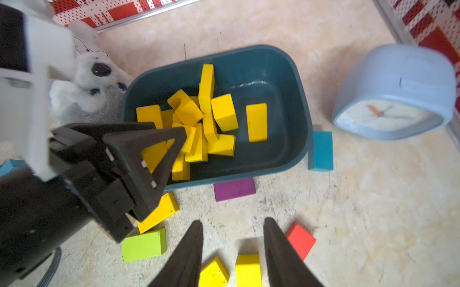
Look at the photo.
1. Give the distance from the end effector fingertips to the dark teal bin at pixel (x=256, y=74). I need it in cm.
Approx. 23.2 centimeters
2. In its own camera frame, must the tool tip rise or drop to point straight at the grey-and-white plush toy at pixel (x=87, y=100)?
Up
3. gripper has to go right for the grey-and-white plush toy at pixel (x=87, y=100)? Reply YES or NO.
NO
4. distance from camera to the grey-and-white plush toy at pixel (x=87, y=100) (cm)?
Approx. 21.6 centimeters
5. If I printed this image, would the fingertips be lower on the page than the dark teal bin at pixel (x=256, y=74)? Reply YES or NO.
YES
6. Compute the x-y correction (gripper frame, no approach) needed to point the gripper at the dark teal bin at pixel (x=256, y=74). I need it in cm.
3.8 centimeters to the right, 6.2 centimeters up
